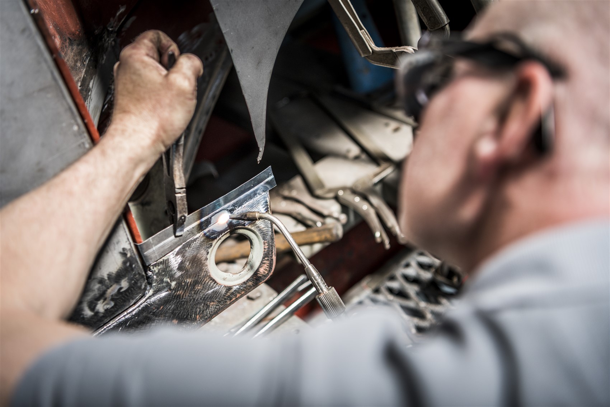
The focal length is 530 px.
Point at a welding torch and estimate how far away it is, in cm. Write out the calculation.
Position in the image: (311, 271)
Edges: (255, 211), (343, 311)
Apparent size = √((343 − 255)² + (311 − 211)²) = 133 px
True size ≈ 17.3 cm
Distance from the camera = focal length × true size ÷ apparent size = 530 × 17.3 ÷ 133 = 68.9 cm
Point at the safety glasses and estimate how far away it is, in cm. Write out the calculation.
Position in the image: (443, 61)
Edges: (396, 81), (560, 66)
Apparent size = √((560 − 396)² + (81 − 66)²) = 165 px
True size ≈ 15.7 cm
Distance from the camera = focal length × true size ÷ apparent size = 530 × 15.7 ÷ 165 = 50.4 cm
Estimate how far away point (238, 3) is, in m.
0.689
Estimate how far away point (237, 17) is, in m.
0.693
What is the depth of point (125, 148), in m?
0.611
